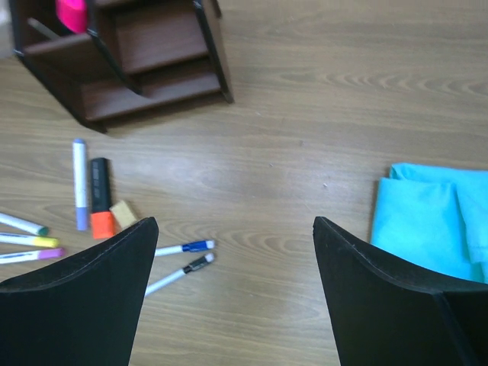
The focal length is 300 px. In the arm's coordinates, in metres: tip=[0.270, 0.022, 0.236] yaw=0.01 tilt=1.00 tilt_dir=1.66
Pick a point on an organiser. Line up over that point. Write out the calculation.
Organiser: at (146, 55)
Spot straight below the gripper: (265, 222)
Offset right in the image ≈ -0.114 m
Offset up in the image ≈ 0.176 m
Image right, in the arm's axes = (cos(yaw), sin(yaw)) = (cos(0.01), sin(0.01)) = (1.000, 0.010)
Image up, in the arm's axes = (-sin(yaw), cos(yaw)) = (-0.010, 1.000)
Move = offset right * image right + offset up * image up = -0.114 * (1.000, 0.010) + 0.176 * (-0.010, 1.000) = (-0.116, 0.175) m
Goal = tip + move = (0.270, 0.022) + (-0.116, 0.175) = (0.154, 0.197) m
Length of the move = sqrt((-0.116)^2 + 0.175^2) = 0.210 m
Lined up already (within 0.02 m)? 0.210 >= 0.02, so no
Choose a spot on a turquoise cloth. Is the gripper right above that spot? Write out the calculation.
Turquoise cloth: at (431, 213)
Spot straight below the gripper: (265, 222)
Offset right in the image ≈ 0.182 m
Offset up in the image ≈ 0.007 m
Image right, in the arm's axes = (cos(yaw), sin(yaw)) = (cos(0.01), sin(0.01)) = (1.000, 0.010)
Image up, in the arm's axes = (-sin(yaw), cos(yaw)) = (-0.010, 1.000)
Move = offset right * image right + offset up * image up = 0.182 * (1.000, 0.010) + 0.007 * (-0.010, 1.000) = (0.182, 0.009) m
Goal = tip + move = (0.270, 0.022) + (0.182, 0.009) = (0.452, 0.031) m
Length of the move = sqrt(0.182^2 + 0.009^2) = 0.182 m
Lined up (within 0.02 m)? 0.182 >= 0.02, so no
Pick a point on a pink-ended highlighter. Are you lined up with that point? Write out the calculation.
Pink-ended highlighter: at (72, 11)
Spot straight below the gripper: (265, 222)
Offset right in the image ≈ -0.156 m
Offset up in the image ≈ 0.188 m
Image right, in the arm's axes = (cos(yaw), sin(yaw)) = (cos(0.01), sin(0.01)) = (1.000, 0.010)
Image up, in the arm's axes = (-sin(yaw), cos(yaw)) = (-0.010, 1.000)
Move = offset right * image right + offset up * image up = -0.156 * (1.000, 0.010) + 0.188 * (-0.010, 1.000) = (-0.158, 0.186) m
Goal = tip + move = (0.270, 0.022) + (-0.158, 0.186) = (0.112, 0.208) m
Length of the move = sqrt((-0.158)^2 + 0.186^2) = 0.244 m
Lined up (within 0.02 m)? 0.244 >= 0.02, so no
